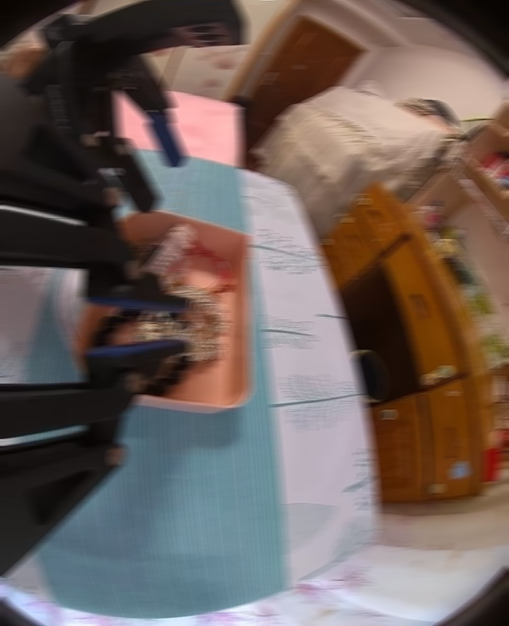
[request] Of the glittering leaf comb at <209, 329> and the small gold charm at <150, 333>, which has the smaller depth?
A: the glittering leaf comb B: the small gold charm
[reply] B
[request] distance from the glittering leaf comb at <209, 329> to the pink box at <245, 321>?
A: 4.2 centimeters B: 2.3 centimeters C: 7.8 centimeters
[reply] A
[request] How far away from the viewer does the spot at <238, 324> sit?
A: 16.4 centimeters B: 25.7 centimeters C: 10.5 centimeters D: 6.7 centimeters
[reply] B
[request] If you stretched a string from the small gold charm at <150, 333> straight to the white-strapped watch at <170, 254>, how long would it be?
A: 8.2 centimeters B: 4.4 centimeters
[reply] A
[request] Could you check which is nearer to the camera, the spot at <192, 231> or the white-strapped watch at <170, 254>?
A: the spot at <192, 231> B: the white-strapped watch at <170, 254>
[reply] B
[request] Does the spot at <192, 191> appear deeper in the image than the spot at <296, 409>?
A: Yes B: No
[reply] A
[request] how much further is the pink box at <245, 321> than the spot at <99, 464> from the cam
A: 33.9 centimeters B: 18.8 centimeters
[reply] B
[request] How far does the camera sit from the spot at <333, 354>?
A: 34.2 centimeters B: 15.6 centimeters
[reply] A
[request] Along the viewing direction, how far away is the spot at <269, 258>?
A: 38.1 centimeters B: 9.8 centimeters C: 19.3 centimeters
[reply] A
